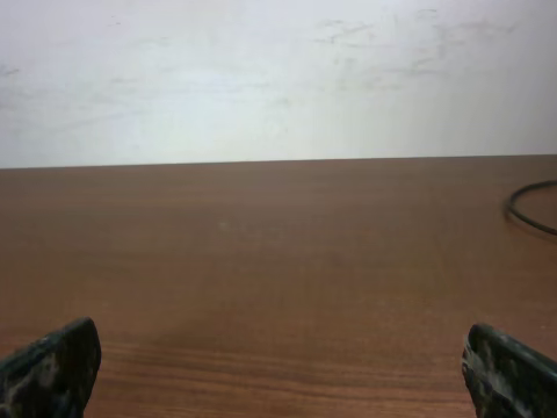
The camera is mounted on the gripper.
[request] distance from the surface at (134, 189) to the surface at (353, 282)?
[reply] Roughly 38.7 centimeters in a straight line.
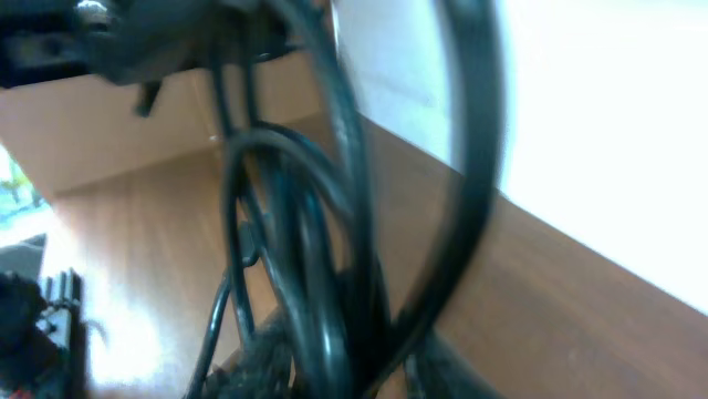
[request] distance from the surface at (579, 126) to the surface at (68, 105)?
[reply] Roughly 101.2 centimeters in a straight line.
